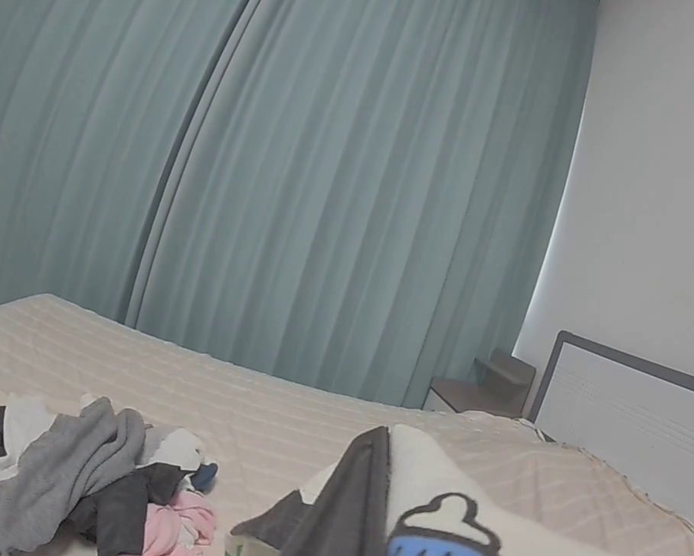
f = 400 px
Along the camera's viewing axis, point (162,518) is 0.47 metres out.
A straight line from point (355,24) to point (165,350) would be 1.49 metres long.
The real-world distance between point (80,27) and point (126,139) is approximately 0.56 metres.
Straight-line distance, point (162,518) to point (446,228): 1.52 metres.
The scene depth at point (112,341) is 1.14 metres.
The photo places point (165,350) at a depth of 1.24 metres.
